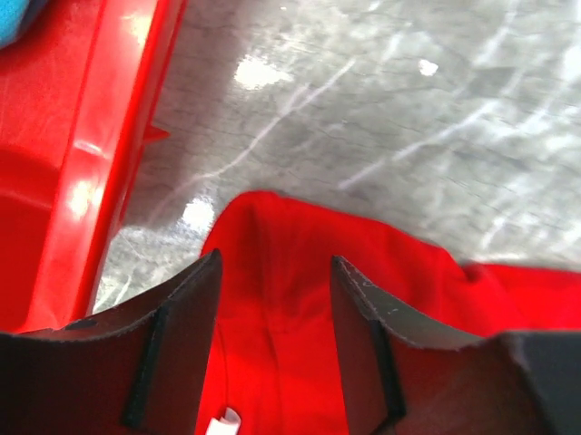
Operator: With the red plastic bin at <65, 160> as reference, answer right or left: where is the red cloth at <273, 366> in the image?
Robot: right
Operator: i need to know: does the red plastic bin at <65, 160> go farther from the camera or closer to the camera when it's moved to the red cloth at <273, 366>?
Robot: farther
Operator: Take the red plastic bin at <65, 160> as the reference point: in the frame, is the red cloth at <273, 366> up or down from it?
Robot: down
